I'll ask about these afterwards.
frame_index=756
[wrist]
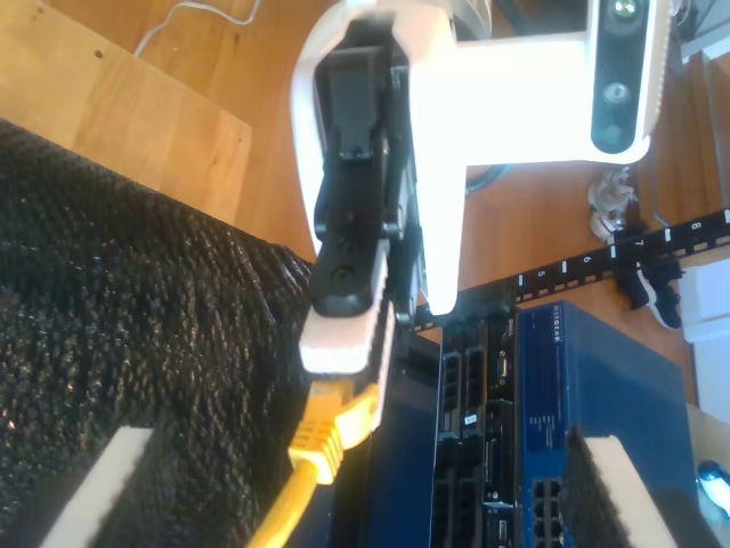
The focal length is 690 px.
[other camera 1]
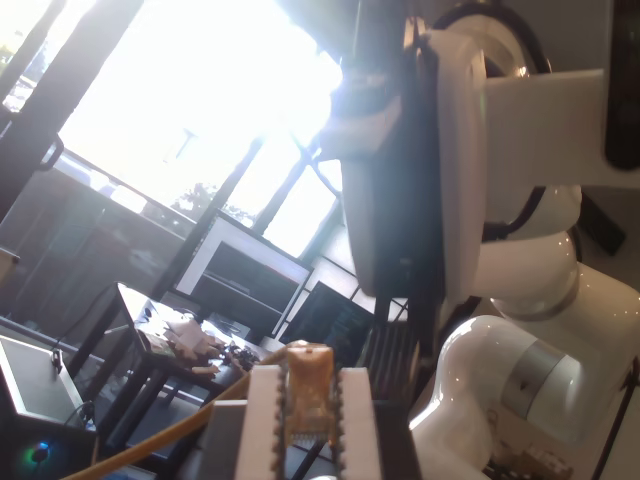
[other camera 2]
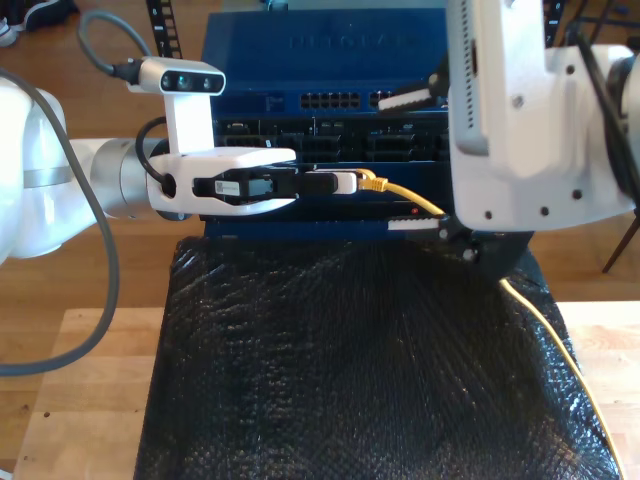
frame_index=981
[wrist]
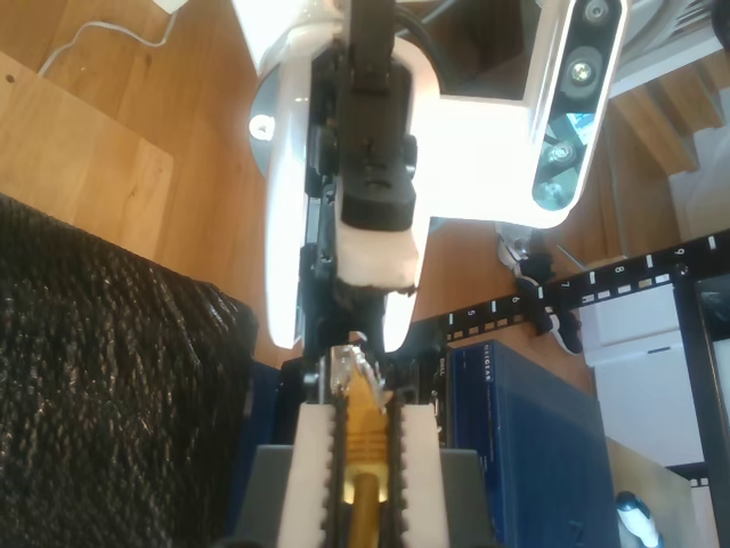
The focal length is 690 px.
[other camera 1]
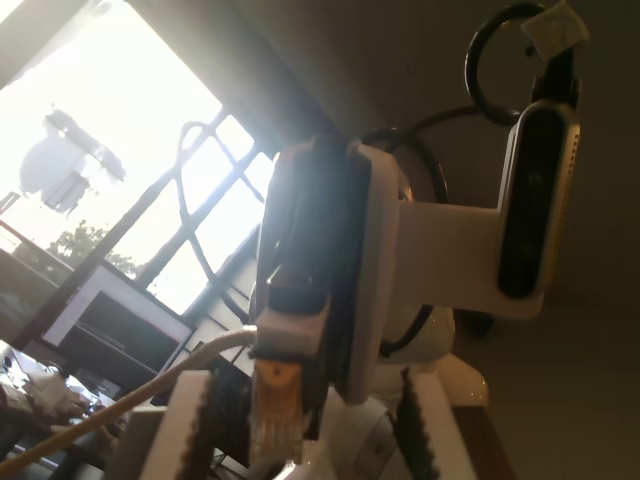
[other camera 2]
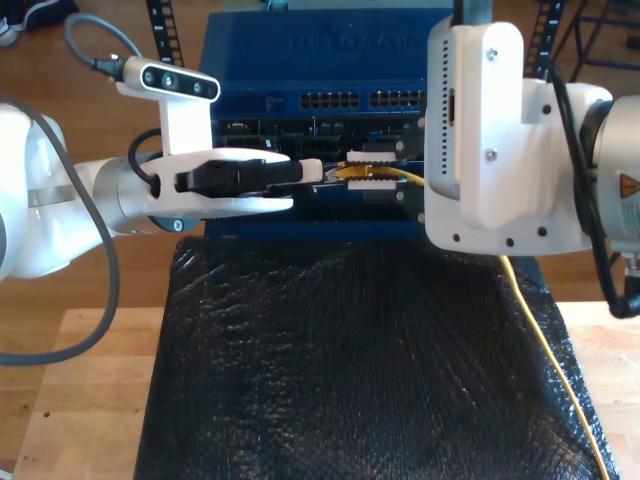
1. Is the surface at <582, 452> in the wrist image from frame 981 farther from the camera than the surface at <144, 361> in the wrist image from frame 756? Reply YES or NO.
YES
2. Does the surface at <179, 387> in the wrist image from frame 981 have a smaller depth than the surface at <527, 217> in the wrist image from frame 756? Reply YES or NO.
YES
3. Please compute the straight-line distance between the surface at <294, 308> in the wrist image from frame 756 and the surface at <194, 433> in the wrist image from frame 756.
0.147 metres
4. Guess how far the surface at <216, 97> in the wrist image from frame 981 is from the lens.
1.967 metres
